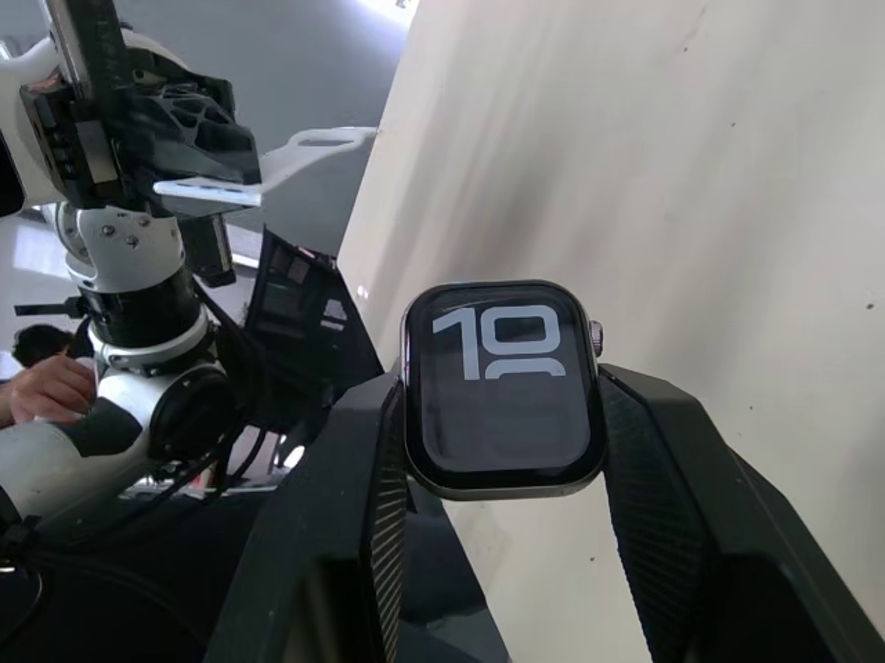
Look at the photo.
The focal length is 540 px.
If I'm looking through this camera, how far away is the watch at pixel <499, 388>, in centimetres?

Maybe 9.5 cm.

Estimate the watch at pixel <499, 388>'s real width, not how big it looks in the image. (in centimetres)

It's about 3.4 cm across.

